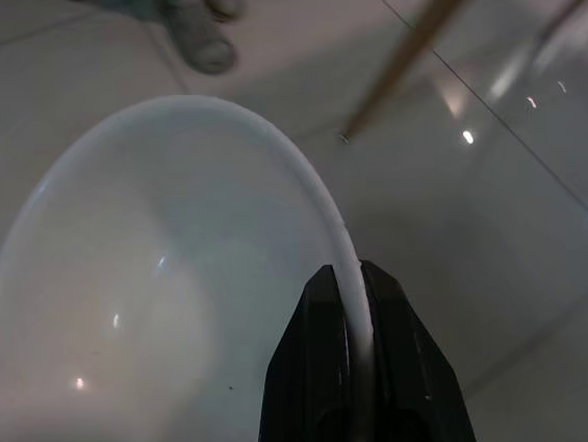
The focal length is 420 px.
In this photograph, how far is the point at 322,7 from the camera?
3.332ft

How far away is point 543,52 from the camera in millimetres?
985

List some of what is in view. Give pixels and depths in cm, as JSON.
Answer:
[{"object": "bowl", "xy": [153, 291], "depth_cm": 14.9}]

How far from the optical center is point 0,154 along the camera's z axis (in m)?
0.840

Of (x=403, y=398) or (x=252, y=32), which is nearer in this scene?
(x=403, y=398)

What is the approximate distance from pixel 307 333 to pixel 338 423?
16 millimetres

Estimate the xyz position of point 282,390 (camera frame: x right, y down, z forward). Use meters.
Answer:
(-0.002, 0.028, 0.070)

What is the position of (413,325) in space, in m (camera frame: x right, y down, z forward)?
(0.022, 0.019, 0.077)

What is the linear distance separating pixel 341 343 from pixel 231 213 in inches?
2.80

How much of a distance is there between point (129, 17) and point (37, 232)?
1.001 metres

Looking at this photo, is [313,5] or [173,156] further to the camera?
[313,5]

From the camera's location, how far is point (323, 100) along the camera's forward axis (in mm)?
893

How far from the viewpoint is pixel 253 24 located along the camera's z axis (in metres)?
0.987

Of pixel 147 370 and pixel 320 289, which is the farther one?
pixel 147 370

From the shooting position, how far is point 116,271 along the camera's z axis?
0.151 m

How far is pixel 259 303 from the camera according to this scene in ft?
0.422

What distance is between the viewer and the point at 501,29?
1.013m
